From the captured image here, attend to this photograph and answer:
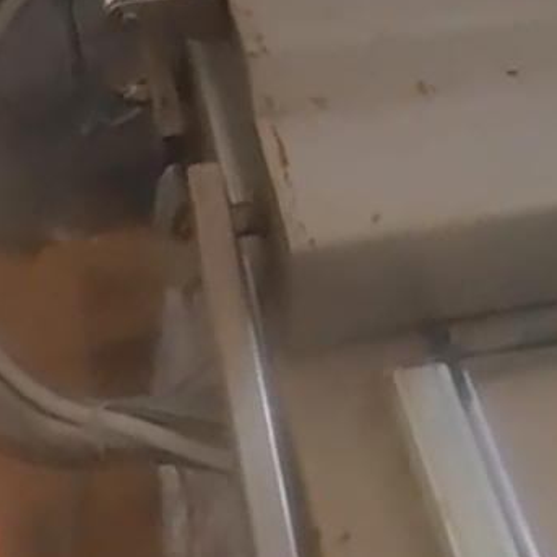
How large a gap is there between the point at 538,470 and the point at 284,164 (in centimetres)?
22.9

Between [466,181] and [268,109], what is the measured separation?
0.115 m

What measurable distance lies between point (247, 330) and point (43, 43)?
129.7 cm

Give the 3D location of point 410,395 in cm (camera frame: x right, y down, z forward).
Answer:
(6.9, 6.0, 50.3)

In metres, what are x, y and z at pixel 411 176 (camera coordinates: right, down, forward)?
(0.069, -0.053, 0.493)

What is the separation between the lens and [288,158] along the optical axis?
0.500 metres

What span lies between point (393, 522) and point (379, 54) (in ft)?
0.824

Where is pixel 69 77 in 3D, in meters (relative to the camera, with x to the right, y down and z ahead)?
(-0.365, -0.352, 1.658)

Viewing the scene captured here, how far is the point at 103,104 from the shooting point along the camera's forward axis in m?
1.646

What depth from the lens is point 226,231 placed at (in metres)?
0.524

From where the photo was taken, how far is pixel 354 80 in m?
0.525

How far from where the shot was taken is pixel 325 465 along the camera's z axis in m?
0.506

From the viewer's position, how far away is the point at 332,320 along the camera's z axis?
2.118 ft

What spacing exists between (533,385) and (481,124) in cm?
15.6

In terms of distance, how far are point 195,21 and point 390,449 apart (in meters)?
0.333

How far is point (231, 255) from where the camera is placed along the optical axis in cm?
51.8

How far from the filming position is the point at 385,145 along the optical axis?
1.646 feet

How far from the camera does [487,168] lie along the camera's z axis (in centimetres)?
50.2
